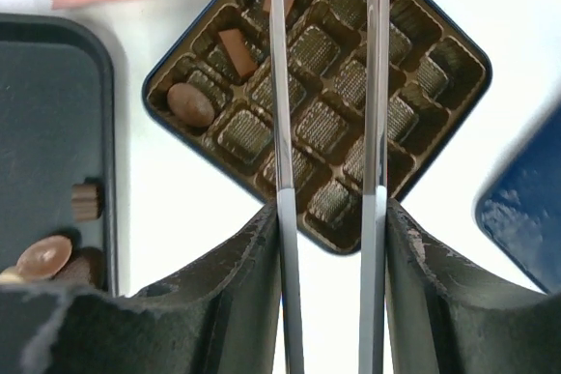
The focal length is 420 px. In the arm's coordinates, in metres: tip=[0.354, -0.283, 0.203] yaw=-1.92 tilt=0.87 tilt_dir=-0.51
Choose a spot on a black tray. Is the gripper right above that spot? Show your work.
Black tray: at (17, 69)
Going straight down, the gripper lands at: (294, 176)
Error right in the image ≈ -0.192 m
Error up in the image ≈ 0.077 m
Image right, in the arm's axes = (cos(yaw), sin(yaw)) = (cos(-1.92), sin(-1.92)) = (-0.342, -0.940)
Image up, in the arm's axes = (-sin(yaw), cos(yaw)) = (0.940, -0.342)
Move = error right × image right + error up × image up = -0.192 × (-0.342, -0.940) + 0.077 × (0.940, -0.342) = (0.138, 0.154) m
New position = tip + move = (0.354, -0.283) + (0.138, 0.154) = (0.492, -0.129) m
Distance to move = √(0.138² + 0.154²) = 0.207 m
Lined up (within 0.02 m)? 0.207 ≥ 0.02, so no
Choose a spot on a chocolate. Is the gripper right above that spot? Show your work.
Chocolate: at (43, 259)
Going straight down, the gripper lands at: (294, 176)
Error right in the image ≈ -0.173 m
Error up in the image ≈ -0.056 m
Image right, in the arm's axes = (cos(yaw), sin(yaw)) = (cos(-1.92), sin(-1.92)) = (-0.342, -0.940)
Image up, in the arm's axes = (-sin(yaw), cos(yaw)) = (0.940, -0.342)
Move = error right × image right + error up × image up = -0.173 × (-0.342, -0.940) + (-0.056) × (0.940, -0.342) = (0.007, 0.182) m
New position = tip + move = (0.354, -0.283) + (0.007, 0.182) = (0.361, -0.101) m
Distance to move = √(0.007² + 0.182²) = 0.182 m
Lined up (within 0.02 m)? 0.182 ≥ 0.02, so no
